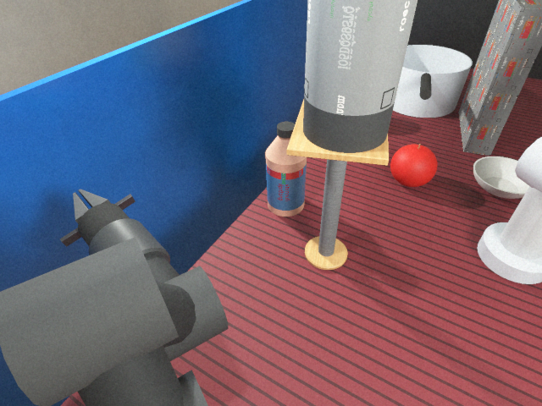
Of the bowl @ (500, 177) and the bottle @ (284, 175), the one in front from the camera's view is the bottle.
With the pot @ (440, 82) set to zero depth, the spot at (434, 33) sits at 29.0 centimeters.
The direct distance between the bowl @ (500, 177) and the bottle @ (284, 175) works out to 45.3 centimeters.
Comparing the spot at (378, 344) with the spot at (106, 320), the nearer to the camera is the spot at (106, 320).
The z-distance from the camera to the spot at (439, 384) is 42.3 centimeters.
